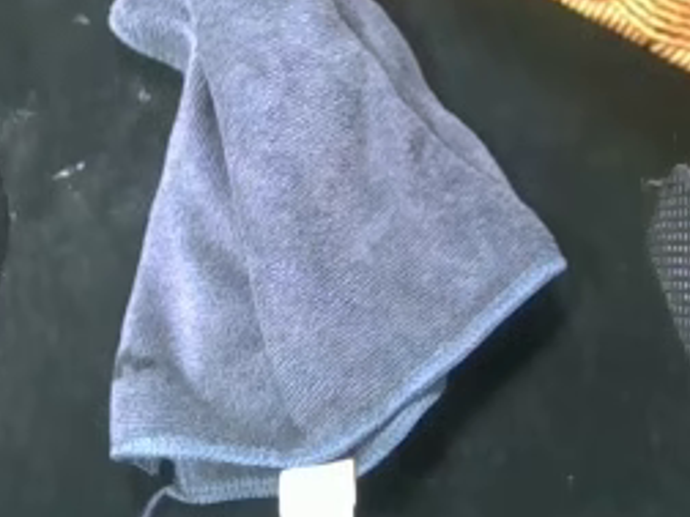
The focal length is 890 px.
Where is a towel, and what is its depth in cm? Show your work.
Location: (310, 217)
Opposite edges: (149, 224), (540, 224)
Apparent span = 540 - 149 = 391 px
Physical span ~ 11.5 cm
Distance from the camera = focal length * physical span / apparent span = 890 * 11.5 / 391 = 26.2 cm
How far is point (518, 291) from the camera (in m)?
0.245
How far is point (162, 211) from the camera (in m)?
0.272
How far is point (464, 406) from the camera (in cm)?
26.1
